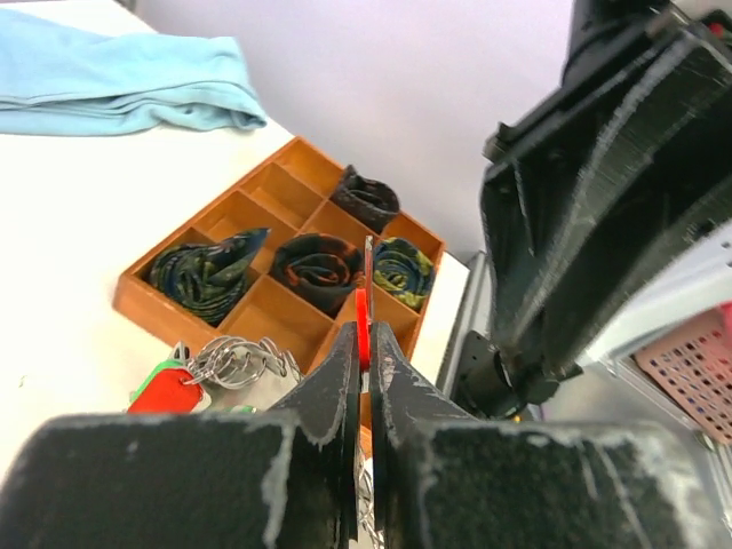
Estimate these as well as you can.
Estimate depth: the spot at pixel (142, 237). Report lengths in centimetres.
44.2 cm.
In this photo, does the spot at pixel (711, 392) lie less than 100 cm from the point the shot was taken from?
Yes.
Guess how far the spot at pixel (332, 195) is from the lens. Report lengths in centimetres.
55.8 cm.
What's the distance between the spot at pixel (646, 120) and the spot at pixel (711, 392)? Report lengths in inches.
32.0 in.
